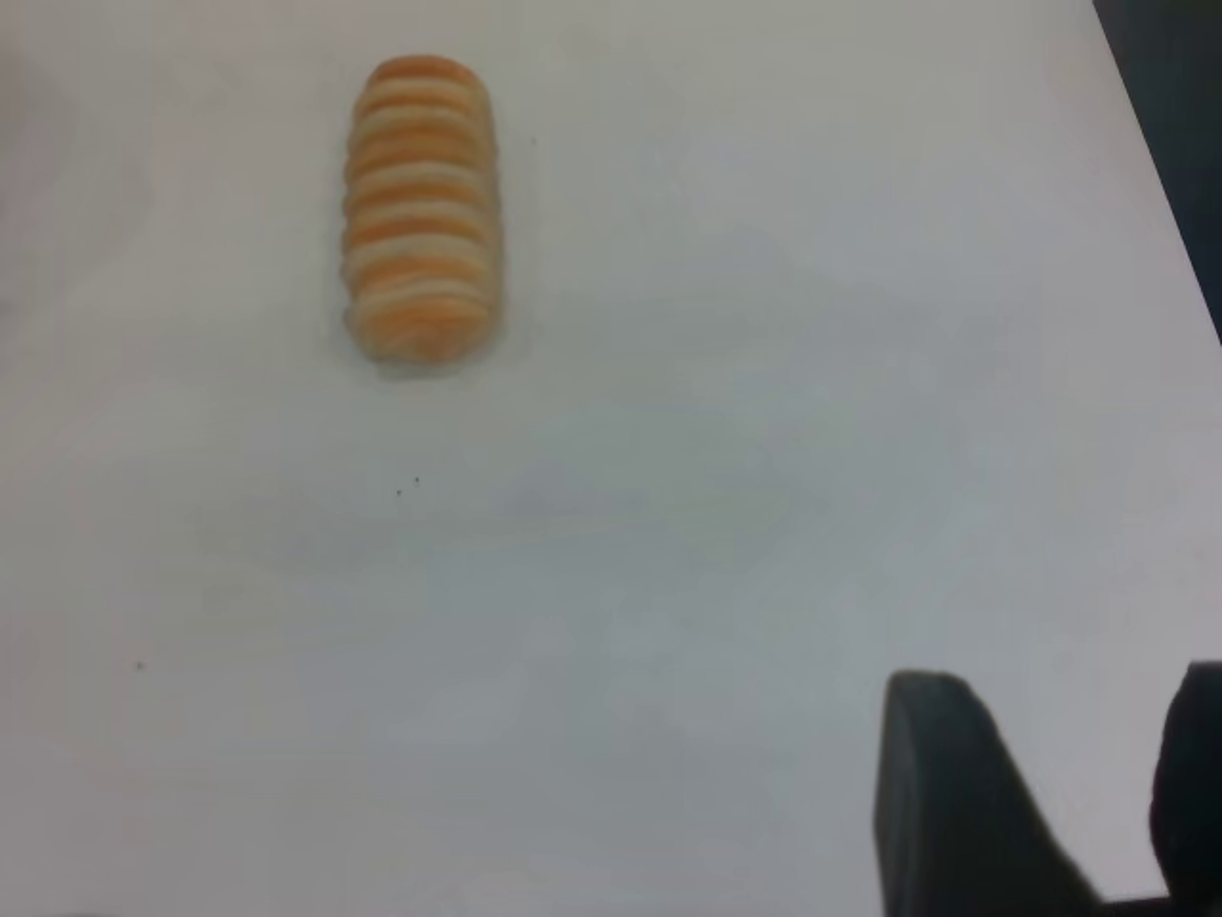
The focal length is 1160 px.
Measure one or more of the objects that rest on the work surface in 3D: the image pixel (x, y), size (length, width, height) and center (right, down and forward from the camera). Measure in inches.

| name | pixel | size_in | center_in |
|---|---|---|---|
| brown bread roll | [422, 243] | [5.2, 2.4, 1.8] | [-3.1, -4.0, 19.4] |

